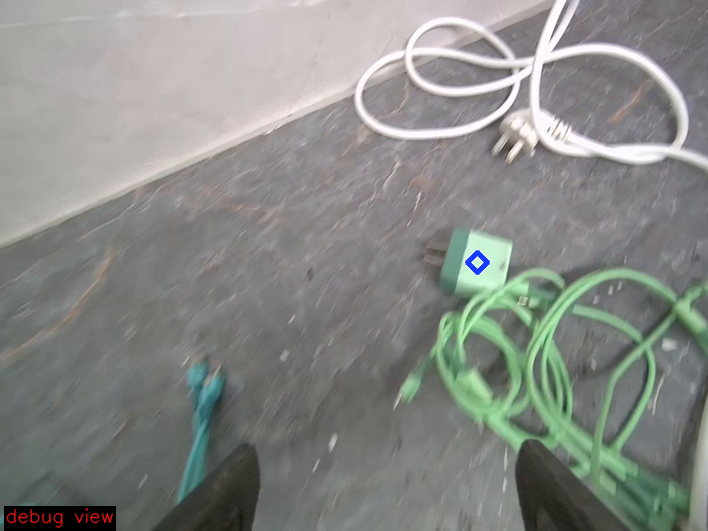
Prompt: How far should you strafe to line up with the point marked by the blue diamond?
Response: right 2.6 in

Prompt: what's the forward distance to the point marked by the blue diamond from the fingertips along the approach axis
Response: 6.0 in

